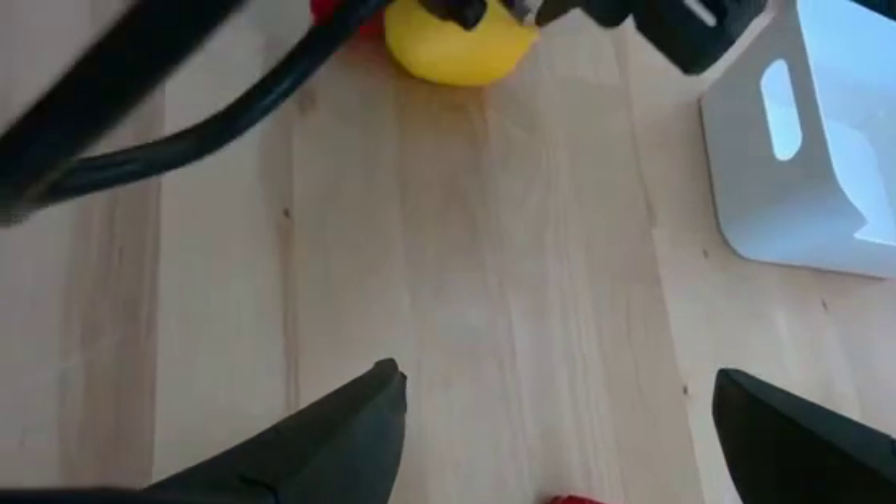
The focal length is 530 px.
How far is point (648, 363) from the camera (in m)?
0.271
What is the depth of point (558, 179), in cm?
27.8
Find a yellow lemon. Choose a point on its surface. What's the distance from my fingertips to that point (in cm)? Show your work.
Where the fingertips would meet: pixel (570, 383), depth ≈ 10.9 cm
Yellow lemon: pixel (452, 55), depth ≈ 23.9 cm
Ahead = object depth − fingertip depth = 23.9 − 10.9 = 13.0 cm
Right of the fingertips ≈ -4.1 cm
Down from the fingertips ≈ -12.7 cm
Straight-line distance = √(ahead² + right² + down²) = √(13.0² + (-4.1)² + (-12.7)²) = 18.6 cm
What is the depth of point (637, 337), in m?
0.273
